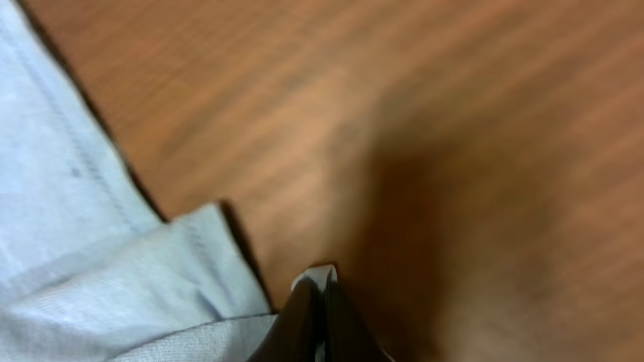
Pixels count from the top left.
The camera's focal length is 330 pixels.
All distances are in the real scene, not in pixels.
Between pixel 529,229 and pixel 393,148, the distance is 1.7 inches.
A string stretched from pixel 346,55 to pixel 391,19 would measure 0.6 inches.
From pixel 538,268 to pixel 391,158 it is 2.0 inches.
